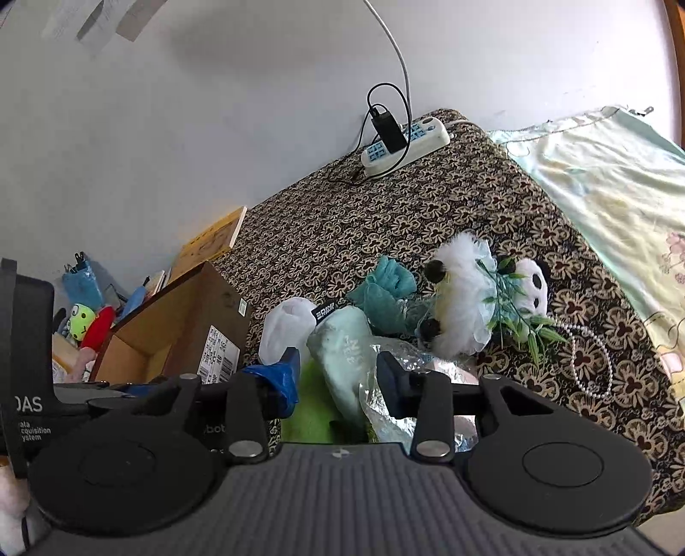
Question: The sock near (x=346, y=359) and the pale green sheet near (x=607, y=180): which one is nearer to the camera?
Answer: sock

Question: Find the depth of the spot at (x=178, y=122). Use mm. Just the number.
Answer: 654

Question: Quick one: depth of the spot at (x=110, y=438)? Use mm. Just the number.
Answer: 48

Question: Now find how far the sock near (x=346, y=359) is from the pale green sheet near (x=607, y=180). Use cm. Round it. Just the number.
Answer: 57

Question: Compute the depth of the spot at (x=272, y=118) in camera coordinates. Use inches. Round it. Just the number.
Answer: 27

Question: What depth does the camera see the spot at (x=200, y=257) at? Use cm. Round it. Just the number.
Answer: 76

